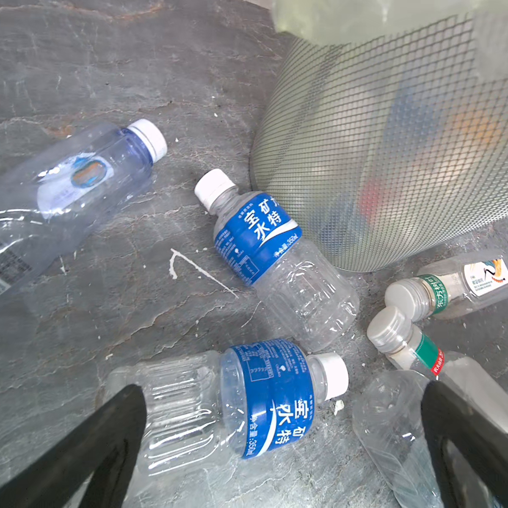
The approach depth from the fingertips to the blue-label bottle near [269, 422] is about 45 millimeters.
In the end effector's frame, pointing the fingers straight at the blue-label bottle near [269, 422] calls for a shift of 8 millimeters to the left and 78 millimeters down.
